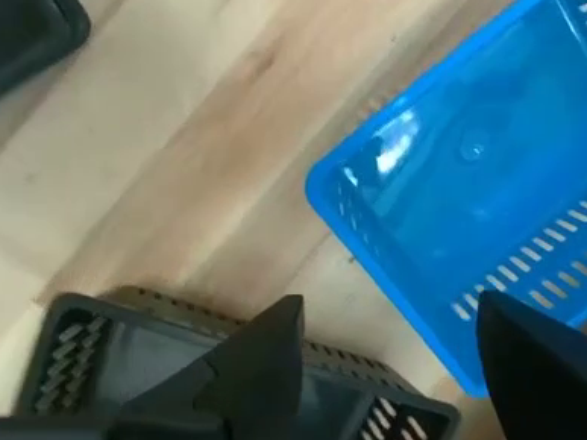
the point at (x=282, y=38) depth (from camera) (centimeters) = 20.5
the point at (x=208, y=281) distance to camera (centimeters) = 22.9
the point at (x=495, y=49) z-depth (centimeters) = 21.2
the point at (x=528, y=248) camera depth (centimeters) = 22.2
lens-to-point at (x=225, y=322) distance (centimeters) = 21.3
